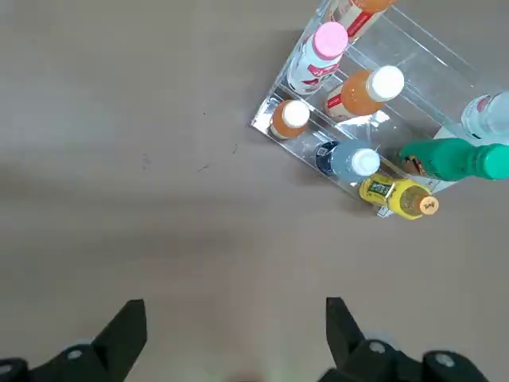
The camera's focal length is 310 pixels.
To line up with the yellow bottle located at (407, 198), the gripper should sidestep right.
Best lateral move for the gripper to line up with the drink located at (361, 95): right.
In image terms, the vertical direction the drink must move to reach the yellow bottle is down.
